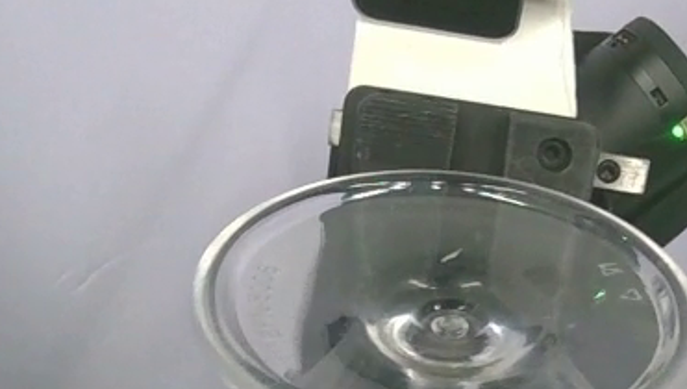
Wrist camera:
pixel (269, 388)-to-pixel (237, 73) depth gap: 18.9 inches
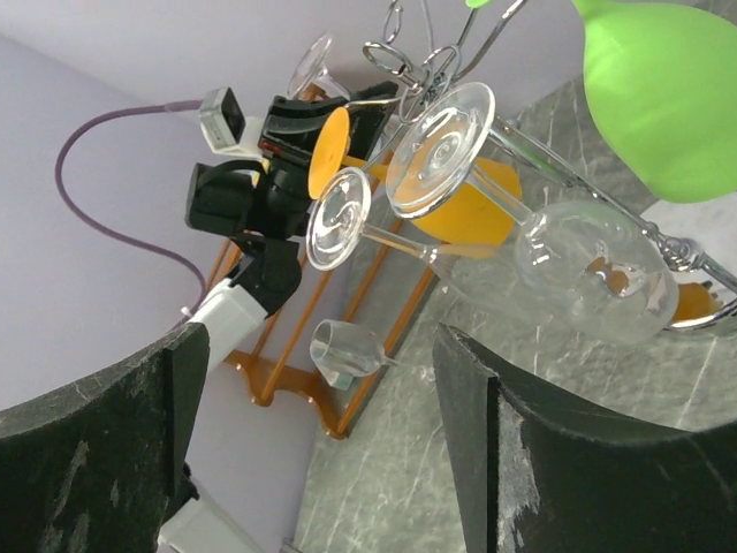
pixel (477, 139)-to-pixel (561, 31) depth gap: 16.2 inches
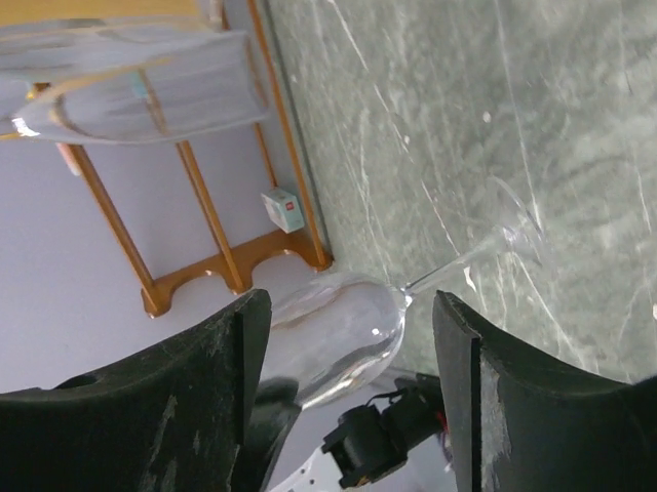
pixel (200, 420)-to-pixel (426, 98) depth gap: 10.0 inches
